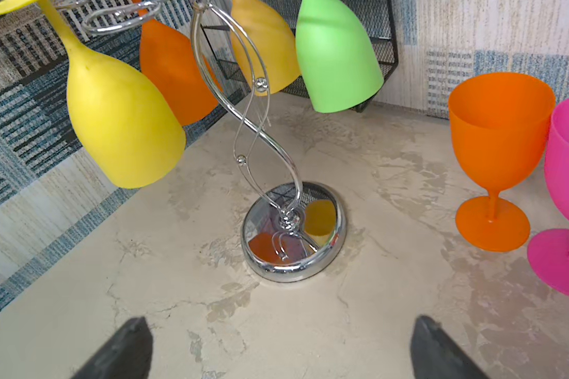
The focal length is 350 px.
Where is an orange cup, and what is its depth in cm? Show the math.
Position in the image: (502, 106)
Endpoints: (473, 245), (507, 72)
Size in pixels = √((507 − 473)² + (245 − 72)²) = 176 px
Actual size ≈ 18.6 cm
Distance = focal length × actual size / size in pixels = 350 × 18.6 / 176 = 37.0 cm
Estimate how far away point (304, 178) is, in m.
0.563
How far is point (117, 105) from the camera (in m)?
0.286
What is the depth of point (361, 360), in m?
0.349
